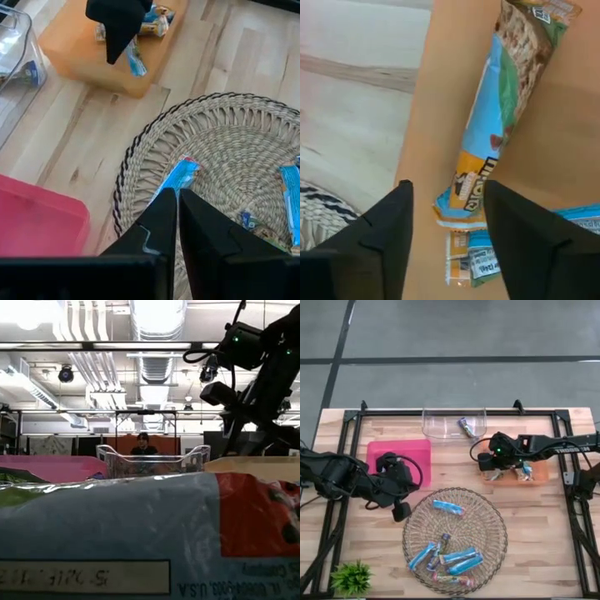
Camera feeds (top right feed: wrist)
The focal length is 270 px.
How much does the wrist need to advance for the fingertips to be even with the blue-and-orange bar at pixel column 497, row 125? A rough figure will do.
I'd say 27 mm.
In the image from the wrist camera, what shift lines the gripper up on the blue-and-orange bar at pixel column 497, row 125? A rough figure will do.
Move 22 mm right and 21 mm up to align with the blue-and-orange bar at pixel column 497, row 125.
